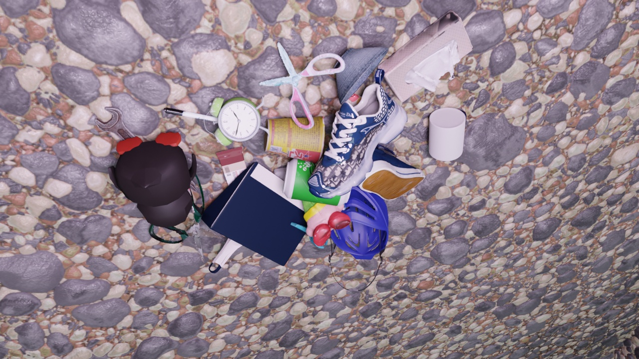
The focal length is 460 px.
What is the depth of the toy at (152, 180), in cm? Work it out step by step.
Edges: (164, 132), (164, 227)
Actual span across the line of sight ≈ 18.3 cm
Apparent span = 227 - 132 = 95 px
Distance from the camera = focal length × actual span / apparent span = 460 × 18.3 / 95 = 88.6 cm
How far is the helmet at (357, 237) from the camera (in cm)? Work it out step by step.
Edges: (354, 187), (375, 277)
Actual span across the line of sight ≈ 22.2 cm
Apparent span = √((375 - 354)² + (277 - 187)²) = 92 px
Distance from the camera = focal length × actual span / apparent span = 460 × 22.2 / 92 = 111.0 cm
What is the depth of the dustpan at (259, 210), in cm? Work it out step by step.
Edges: (258, 163), (211, 271)
Actual span across the line of sight ≈ 27.5 cm
Apparent span = √((258 - 211)² + (271 - 163)²) = 118 px
Distance from the camera = focal length × actual span / apparent span = 460 × 27.5 / 118 = 107.2 cm
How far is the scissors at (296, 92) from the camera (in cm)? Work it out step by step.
Edges: (336, 54), (297, 126)
Actual span across the line of sight ≈ 15.3 cm
Apparent span = √((336 - 297)² + (126 - 54)²) = 82 px
Distance from the camera = focal length × actual span / apparent span = 460 × 15.3 / 82 = 85.8 cm
